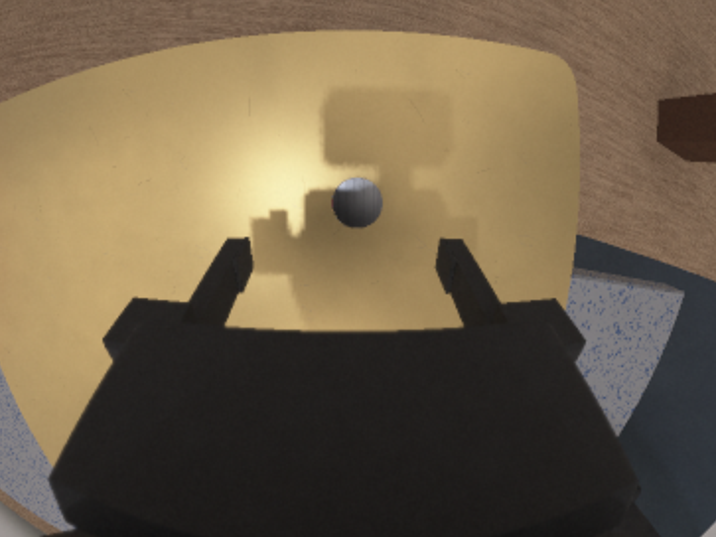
[request] The gripper should point straight at the spot at column 322, row 119. How far must it move in each in-plane direction?
[reply] 1.0 centimeters left / 3.4 centimeters up.
[request] The gripper should point straight at the spot at column 346, row 297. How far must it move in each in-plane direction?
[reply] 0.1 centimeters right / 4.6 centimeters down.
[request] The gripper should point straight at the spot at column 146, row 255. How far must it move in each in-plane direction?
[reply] 10.3 centimeters left / 2.6 centimeters down.
[request] Estimate the straight-line distance from the gripper tips to the coin.
[reply] 4.8 centimeters.
[request] Tell me the distance between the camera and the spot at column 346, row 297.
[reply] 16.0 centimeters.
[request] Approach-axis distance from fingertips to the spot at column 322, row 119, please.
[reply] 6.0 centimeters.
